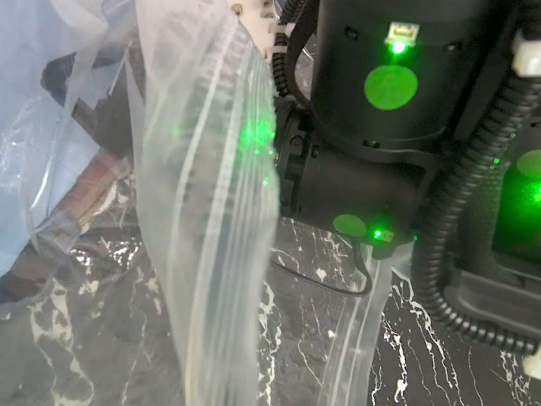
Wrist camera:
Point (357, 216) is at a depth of 16 centimetres.
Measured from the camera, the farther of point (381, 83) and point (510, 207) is point (510, 207).
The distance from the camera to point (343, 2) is 11 centimetres.
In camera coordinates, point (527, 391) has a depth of 44 centimetres.
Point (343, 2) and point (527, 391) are 48 centimetres apart.
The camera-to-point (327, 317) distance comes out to 34 centimetres.
